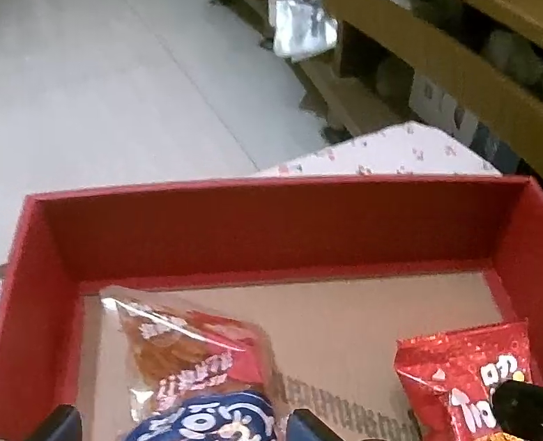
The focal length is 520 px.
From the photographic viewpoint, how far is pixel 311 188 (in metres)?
0.269

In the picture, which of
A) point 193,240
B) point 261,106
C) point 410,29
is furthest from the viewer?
point 261,106

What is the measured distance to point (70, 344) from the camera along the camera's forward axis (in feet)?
0.846

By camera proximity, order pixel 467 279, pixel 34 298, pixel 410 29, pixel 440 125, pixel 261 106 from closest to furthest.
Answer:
pixel 34 298 < pixel 467 279 < pixel 410 29 < pixel 440 125 < pixel 261 106

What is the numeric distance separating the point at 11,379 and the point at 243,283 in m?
0.147

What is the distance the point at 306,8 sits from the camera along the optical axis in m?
0.906

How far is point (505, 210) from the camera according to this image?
0.297m

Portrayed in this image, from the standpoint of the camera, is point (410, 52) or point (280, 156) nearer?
point (410, 52)

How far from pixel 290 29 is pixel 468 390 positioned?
31.88 inches

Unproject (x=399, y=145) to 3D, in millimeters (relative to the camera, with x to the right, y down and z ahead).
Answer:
(106, -64, 422)

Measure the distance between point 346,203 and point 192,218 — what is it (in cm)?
8.2

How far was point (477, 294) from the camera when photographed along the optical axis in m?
0.308

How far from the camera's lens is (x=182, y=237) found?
277 mm

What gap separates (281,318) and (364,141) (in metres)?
0.194

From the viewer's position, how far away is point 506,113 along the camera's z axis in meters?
0.472

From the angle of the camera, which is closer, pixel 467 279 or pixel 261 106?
pixel 467 279

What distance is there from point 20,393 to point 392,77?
72.8 cm

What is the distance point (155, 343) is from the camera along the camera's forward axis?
22.0cm

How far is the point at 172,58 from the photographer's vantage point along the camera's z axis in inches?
46.72

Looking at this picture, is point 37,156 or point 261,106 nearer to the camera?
point 37,156

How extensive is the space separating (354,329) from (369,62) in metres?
0.622

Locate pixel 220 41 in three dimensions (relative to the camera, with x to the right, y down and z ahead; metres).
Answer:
(-0.116, -0.457, 1.274)

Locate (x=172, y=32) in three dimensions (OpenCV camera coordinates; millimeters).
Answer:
(-246, -508, 1319)
